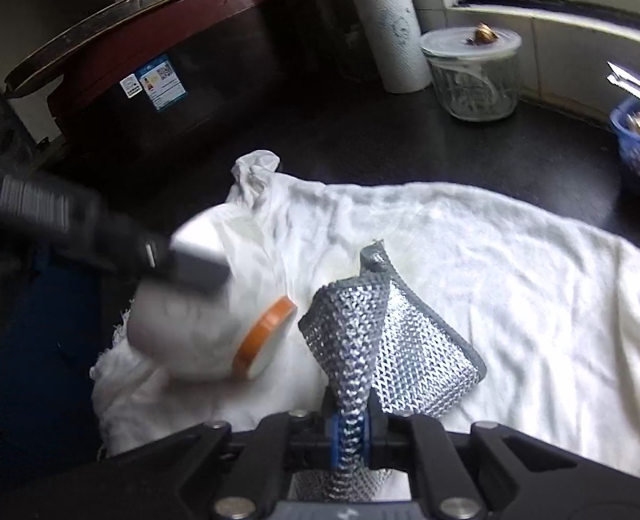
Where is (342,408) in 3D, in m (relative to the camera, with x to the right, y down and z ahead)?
(0.006, 0.044, 0.108)

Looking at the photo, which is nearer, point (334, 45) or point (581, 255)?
point (581, 255)

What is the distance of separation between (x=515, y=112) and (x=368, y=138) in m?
0.165

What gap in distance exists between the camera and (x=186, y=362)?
7.62 inches

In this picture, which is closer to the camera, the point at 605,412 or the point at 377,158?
the point at 605,412

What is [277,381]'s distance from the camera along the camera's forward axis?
0.231m

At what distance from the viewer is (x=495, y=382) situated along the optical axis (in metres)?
0.176

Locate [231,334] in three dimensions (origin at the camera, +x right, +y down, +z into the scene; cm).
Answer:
(-4.5, 3.7, 18.9)

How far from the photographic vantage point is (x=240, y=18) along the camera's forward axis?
44.9 centimetres

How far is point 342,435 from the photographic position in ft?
0.339

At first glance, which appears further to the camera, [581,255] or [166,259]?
[581,255]

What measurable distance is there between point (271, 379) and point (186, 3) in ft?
1.518

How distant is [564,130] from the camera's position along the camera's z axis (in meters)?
0.309

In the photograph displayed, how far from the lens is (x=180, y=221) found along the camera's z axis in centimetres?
43.7

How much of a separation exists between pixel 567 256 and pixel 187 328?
0.230m

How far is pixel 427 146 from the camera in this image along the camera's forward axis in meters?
0.359

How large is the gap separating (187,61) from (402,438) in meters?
0.503

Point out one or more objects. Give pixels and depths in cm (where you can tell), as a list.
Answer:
- paper roll (390, 28): 41.5 cm
- scouring cloth (393, 347)
- white towel (529, 270): 21.7 cm
- lidded glass jar (472, 74)
- bowl (205, 337): 18.5 cm
- dark table (375, 141): 39.9 cm
